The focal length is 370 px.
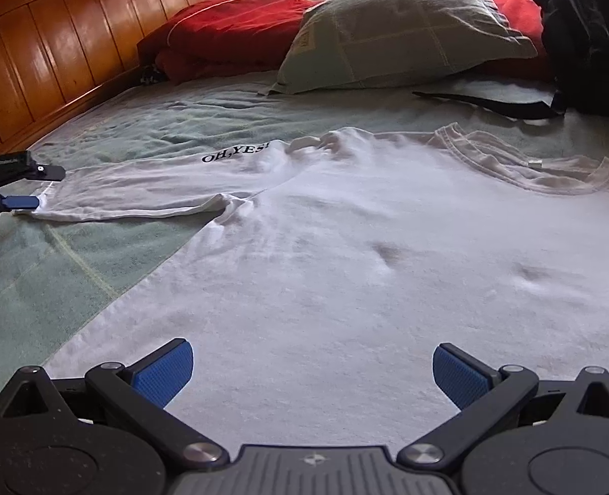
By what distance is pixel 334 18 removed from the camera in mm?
584

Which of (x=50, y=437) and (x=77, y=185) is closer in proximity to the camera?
(x=50, y=437)

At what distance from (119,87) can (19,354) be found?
3.767ft

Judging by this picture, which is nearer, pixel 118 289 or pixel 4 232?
pixel 118 289

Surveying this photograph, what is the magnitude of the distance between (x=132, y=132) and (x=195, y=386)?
58.4 centimetres

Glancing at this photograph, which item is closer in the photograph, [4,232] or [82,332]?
[82,332]

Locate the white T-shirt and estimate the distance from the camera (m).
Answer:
[377, 254], 0.245 m

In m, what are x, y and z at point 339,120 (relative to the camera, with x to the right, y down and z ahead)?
(0.045, -0.166, 0.470)

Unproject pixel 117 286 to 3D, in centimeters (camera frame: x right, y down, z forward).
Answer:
(-14.8, 3.1, 27.1)

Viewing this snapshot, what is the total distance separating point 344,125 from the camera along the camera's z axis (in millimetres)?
450

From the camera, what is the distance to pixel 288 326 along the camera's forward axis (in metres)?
0.211

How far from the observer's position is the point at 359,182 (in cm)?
32.4

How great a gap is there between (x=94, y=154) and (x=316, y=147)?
1.357 feet

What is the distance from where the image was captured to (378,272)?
233mm

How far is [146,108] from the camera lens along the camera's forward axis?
0.778 metres

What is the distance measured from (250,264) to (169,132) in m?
0.408

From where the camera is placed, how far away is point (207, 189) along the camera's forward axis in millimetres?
364

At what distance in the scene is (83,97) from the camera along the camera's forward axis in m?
0.997

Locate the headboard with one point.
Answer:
(50, 37)

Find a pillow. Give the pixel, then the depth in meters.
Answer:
(402, 22), 0.512 meters
